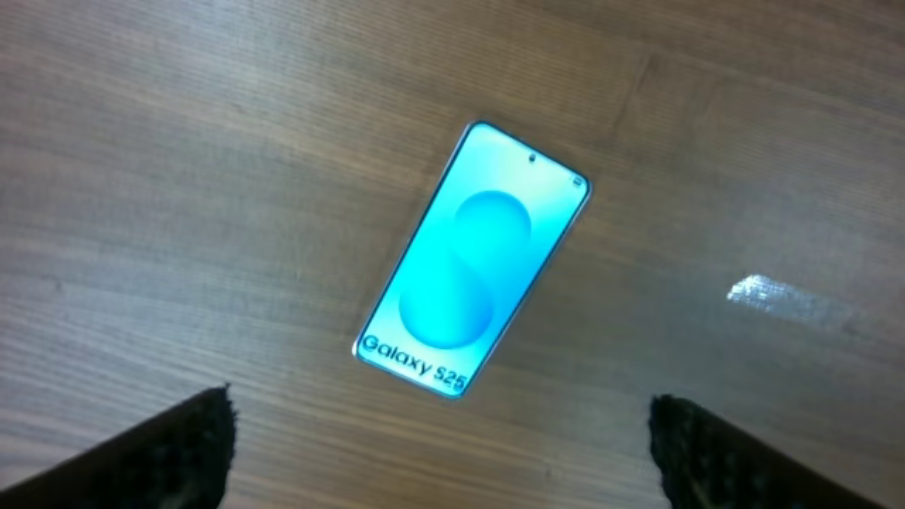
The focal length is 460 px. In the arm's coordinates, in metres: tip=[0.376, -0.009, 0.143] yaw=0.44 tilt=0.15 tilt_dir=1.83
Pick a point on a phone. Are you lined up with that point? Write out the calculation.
Phone: pixel (471, 259)
Spot straight below the gripper: (443, 233)
Offset right in the picture ≈ 0.015 m
Offset up in the picture ≈ -0.014 m
Picture right, in the arm's axes = (cos(yaw), sin(yaw)) = (cos(0.44), sin(0.44)) = (0.905, 0.426)
Picture up, in the arm's axes = (-sin(yaw), cos(yaw)) = (-0.426, 0.905)
Move = offset right × picture right + offset up × picture up = 0.015 × (0.905, 0.426) + (-0.014) × (-0.426, 0.905) = (0.020, -0.006) m
Target = tip + move = (0.376, -0.009) + (0.020, -0.006) = (0.396, -0.015) m
Distance to move = √(0.020² + (-0.006)²) = 0.021 m
Lined up (within 0.02 m)? 0.021 ≥ 0.02, so no
